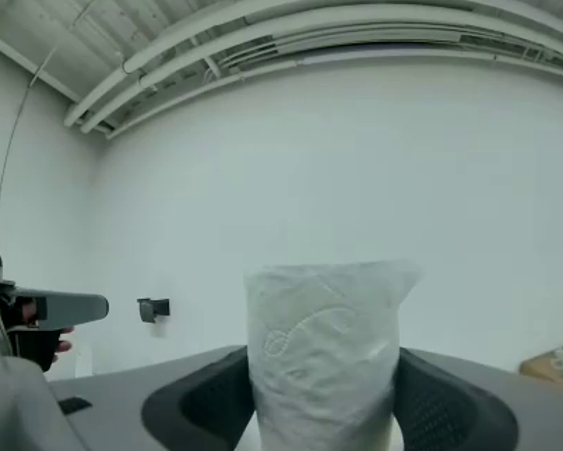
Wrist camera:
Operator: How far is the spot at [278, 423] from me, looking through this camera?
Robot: about 67 millimetres
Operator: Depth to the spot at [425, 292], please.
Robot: about 762 millimetres
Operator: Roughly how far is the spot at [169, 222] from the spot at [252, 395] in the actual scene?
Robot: about 1394 millimetres
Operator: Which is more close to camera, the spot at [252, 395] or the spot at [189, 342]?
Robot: the spot at [252, 395]
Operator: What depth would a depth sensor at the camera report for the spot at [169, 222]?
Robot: about 1292 millimetres
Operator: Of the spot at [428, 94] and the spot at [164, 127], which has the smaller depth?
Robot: the spot at [428, 94]
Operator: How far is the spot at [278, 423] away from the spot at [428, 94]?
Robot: about 1492 millimetres
